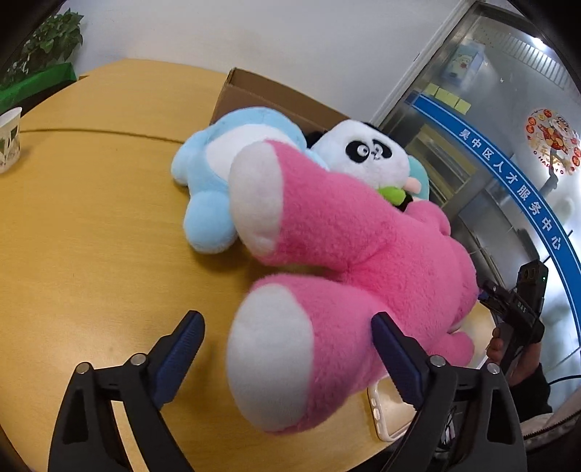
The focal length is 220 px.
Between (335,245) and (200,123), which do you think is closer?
(335,245)

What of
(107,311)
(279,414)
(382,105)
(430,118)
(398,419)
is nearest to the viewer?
(279,414)

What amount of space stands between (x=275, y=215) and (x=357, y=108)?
1219 mm

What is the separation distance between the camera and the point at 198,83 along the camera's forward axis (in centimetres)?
49.5

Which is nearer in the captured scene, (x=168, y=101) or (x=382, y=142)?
(x=382, y=142)

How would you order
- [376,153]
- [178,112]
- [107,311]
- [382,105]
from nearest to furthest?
[107,311] → [376,153] → [178,112] → [382,105]

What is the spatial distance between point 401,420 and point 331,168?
31.3cm

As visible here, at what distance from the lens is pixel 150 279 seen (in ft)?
0.496

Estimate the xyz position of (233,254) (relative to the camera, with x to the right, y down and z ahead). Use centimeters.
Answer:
(-5.1, 0.5, 20.5)

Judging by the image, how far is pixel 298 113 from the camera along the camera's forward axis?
0.595m

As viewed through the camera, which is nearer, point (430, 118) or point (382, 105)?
point (430, 118)

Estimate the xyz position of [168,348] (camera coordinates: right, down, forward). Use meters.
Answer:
(-0.049, 0.041, 0.076)

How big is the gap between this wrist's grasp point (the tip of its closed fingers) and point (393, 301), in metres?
0.069

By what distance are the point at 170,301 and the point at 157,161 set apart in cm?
18.3

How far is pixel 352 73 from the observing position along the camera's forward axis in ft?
2.709

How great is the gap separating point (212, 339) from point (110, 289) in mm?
89

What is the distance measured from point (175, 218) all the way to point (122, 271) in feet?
0.251

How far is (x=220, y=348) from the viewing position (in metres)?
0.148

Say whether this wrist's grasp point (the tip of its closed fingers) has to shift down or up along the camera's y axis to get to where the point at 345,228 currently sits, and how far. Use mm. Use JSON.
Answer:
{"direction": "up", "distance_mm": 47}

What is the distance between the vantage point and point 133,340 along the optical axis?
119 millimetres

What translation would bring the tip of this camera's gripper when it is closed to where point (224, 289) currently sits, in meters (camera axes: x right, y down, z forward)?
(-0.053, -0.001, 0.049)

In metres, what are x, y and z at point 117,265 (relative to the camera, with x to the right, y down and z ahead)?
(-0.137, 0.013, 0.141)

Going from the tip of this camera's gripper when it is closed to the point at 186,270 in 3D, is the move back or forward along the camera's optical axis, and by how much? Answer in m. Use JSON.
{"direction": "forward", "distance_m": 0.041}

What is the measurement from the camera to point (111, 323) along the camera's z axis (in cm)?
11.5

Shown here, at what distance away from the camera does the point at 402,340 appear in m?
0.083

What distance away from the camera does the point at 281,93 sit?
0.532 m

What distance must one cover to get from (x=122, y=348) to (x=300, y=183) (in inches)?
6.21
